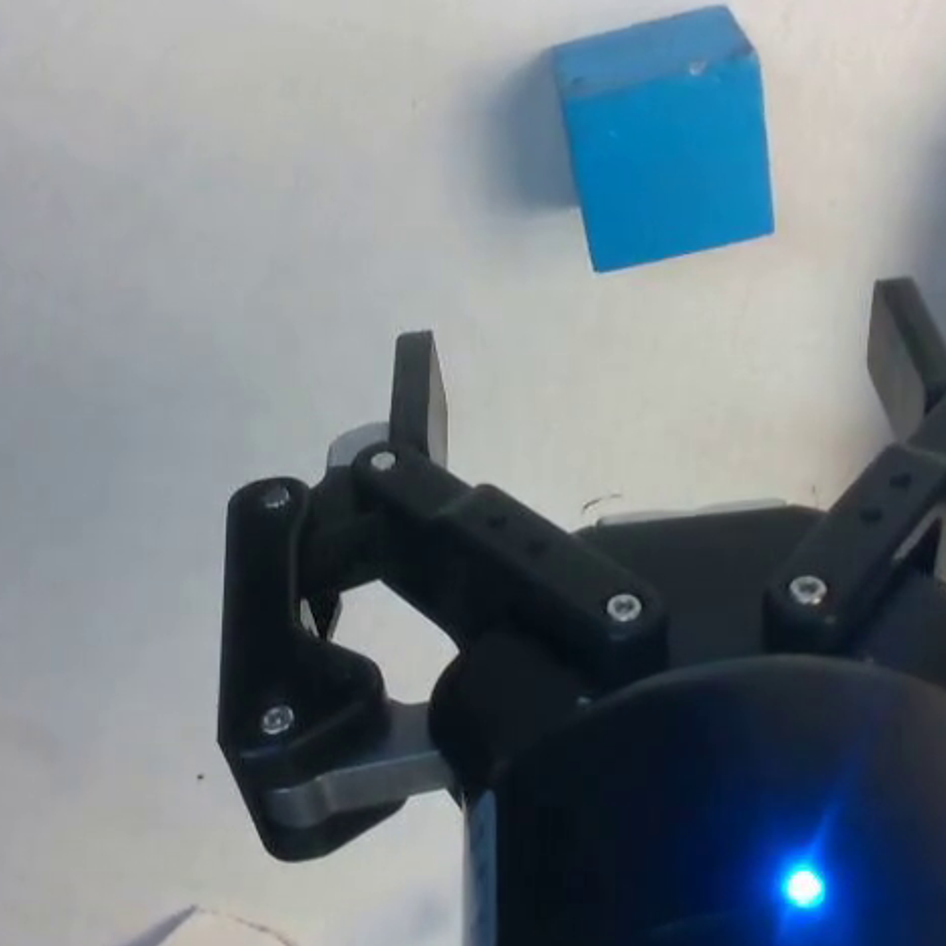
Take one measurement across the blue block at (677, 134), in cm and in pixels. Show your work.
True size ~ 4.9 cm
Edge pixels: (572, 156), (762, 118)
Size in the image = sqrt((762 - 572)**2 + (156 - 118)**2) = 194 px
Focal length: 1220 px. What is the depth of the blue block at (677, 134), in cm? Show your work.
Distance from the camera = focal length * true size / size in the image = 1220 * 4.9 / 194 = 30.8 cm
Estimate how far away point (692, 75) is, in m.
0.31
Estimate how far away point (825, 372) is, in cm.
41.3
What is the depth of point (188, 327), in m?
0.40
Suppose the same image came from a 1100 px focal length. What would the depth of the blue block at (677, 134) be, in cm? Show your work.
Distance from the camera = focal length * true size / size in the image = 1100 * 4.9 / 194 = 27.8 cm
